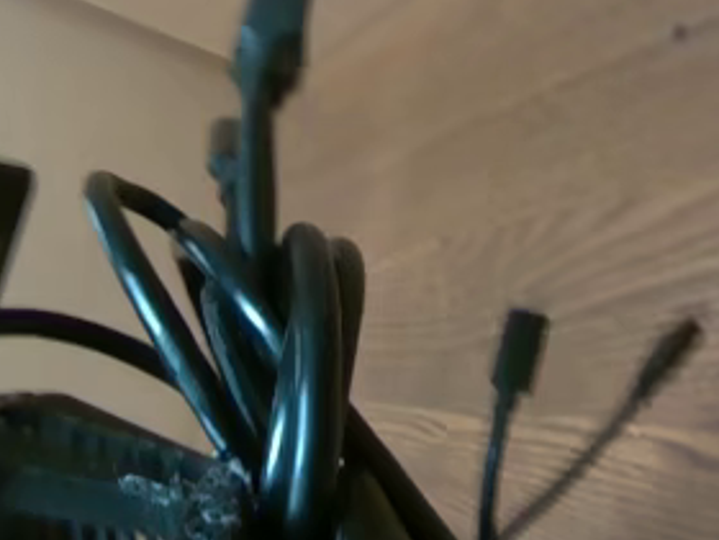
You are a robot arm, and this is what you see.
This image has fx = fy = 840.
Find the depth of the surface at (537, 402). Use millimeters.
About 486 mm.
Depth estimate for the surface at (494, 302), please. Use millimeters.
It's 543 mm away.
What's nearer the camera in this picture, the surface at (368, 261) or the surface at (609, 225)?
Should be the surface at (609, 225).
